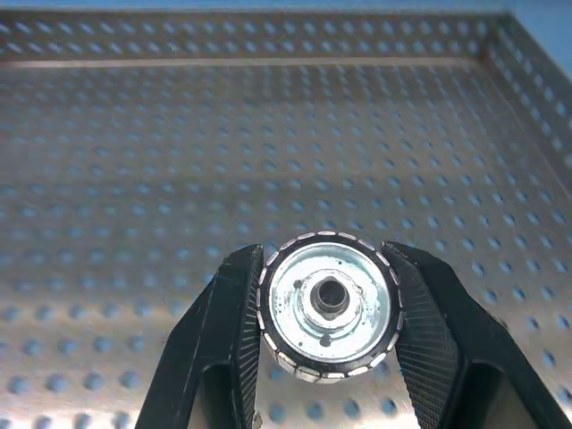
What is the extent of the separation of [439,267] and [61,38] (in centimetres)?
33.7

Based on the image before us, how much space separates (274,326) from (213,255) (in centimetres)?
12.5

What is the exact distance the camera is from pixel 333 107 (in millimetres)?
287

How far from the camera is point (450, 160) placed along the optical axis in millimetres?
254

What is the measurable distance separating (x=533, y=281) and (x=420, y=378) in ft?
0.553

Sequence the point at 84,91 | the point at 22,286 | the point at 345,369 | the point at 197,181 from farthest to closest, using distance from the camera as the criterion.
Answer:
the point at 84,91 > the point at 197,181 > the point at 22,286 > the point at 345,369

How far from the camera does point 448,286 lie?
72 millimetres

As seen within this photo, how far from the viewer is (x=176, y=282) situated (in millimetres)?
191

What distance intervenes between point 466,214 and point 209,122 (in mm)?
194

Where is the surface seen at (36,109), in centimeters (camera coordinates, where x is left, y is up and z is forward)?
(19.5, 8.4, 27.7)

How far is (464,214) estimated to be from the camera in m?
0.224

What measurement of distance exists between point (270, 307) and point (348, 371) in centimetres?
2.3

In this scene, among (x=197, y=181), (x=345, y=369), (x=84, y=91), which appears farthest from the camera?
(x=84, y=91)

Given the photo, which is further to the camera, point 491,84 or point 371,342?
point 491,84

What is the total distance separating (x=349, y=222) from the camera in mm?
219

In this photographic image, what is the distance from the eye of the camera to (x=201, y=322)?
0.219ft

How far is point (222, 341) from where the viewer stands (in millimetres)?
62

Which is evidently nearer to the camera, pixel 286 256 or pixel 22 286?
pixel 286 256

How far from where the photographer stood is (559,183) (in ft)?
0.787

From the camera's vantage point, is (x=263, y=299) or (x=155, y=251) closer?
(x=263, y=299)

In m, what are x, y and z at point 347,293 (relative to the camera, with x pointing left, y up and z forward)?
(-0.016, -0.018, 0.083)

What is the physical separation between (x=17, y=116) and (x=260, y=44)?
0.202 meters

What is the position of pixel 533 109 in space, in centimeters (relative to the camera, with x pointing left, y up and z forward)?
(-19.7, 8.3, 27.3)
